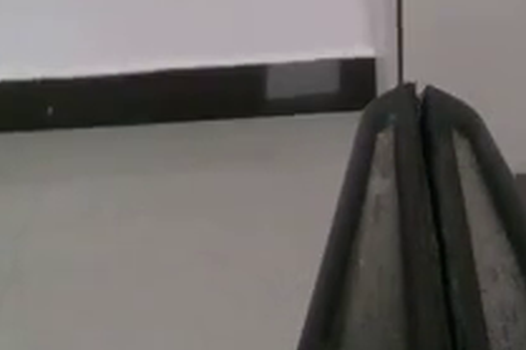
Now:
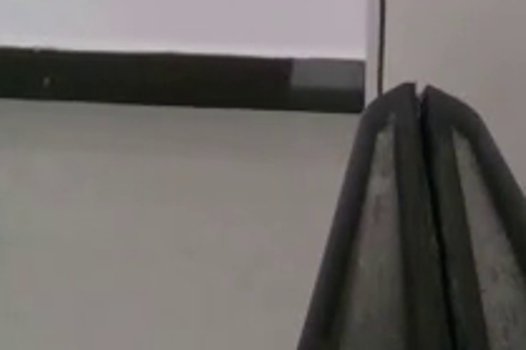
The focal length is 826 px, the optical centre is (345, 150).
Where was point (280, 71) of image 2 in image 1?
[282, 77]
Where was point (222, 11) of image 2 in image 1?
[221, 22]
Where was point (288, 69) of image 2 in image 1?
[290, 73]
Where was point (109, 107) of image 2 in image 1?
[116, 129]
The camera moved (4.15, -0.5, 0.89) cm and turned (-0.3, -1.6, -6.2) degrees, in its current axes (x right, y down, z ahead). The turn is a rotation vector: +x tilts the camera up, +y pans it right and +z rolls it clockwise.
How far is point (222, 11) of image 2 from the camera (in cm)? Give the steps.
Same point in image 1: (221, 22)
Lens distortion: small
With the camera's turn undone = (221, 22) rotated by (0.3, 1.6, 6.2) degrees = (259, 7)
Disparity in x = 259 - 222 = 37 px
Pixels from centre = 259 - 345 = -86 px
Depth = (focal length · move right - pixels from centre · move ahead) / disparity = (826 · 4.15 - (-86) · 0.89) / 37 = (3427.9 - (-76.54)) / 37 = 3504.44 / 37 = 94.7 cm
